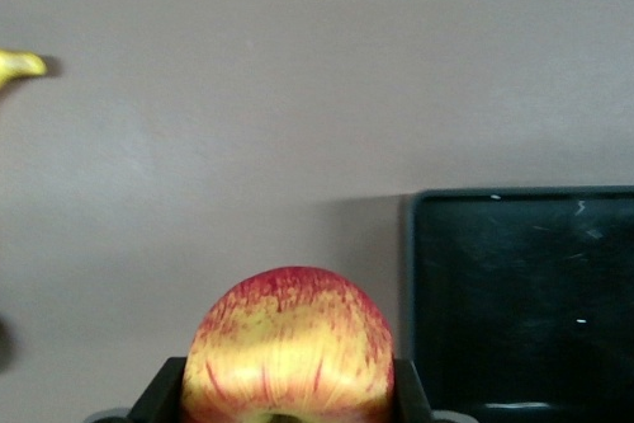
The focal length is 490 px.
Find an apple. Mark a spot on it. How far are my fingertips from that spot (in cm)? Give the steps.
Where the fingertips would meet: pixel (289, 397), depth ~ 16.4 cm
Apple: pixel (288, 376), depth ~ 13.0 cm
Forward = object depth - fingertip depth = 13.0 - 16.4 = -3.4 cm
Right of the fingertips ~ 0.2 cm
Down from the fingertips ~ -1.9 cm
Total distance = sqrt(forward**2 + right**2 + down**2) = sqrt((-3.4)**2 + 0.2**2 + (-1.9)**2) = 3.9 cm
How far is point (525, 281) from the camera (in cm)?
40.1
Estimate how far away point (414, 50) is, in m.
0.386
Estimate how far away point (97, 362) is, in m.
0.421
